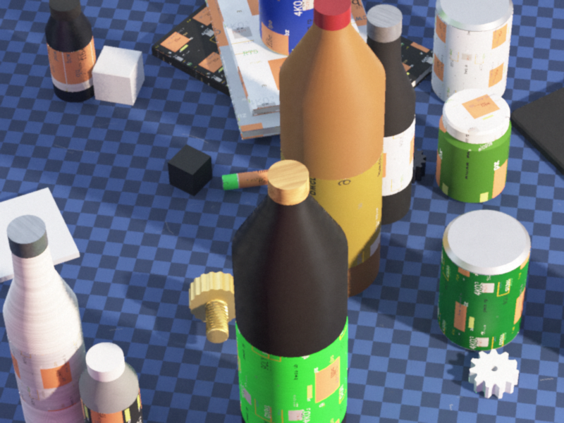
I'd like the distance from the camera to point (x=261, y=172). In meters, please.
approx. 1.71m

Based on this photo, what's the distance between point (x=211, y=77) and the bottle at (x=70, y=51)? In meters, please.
approx. 0.15m

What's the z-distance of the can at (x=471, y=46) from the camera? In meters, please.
approx. 1.72m

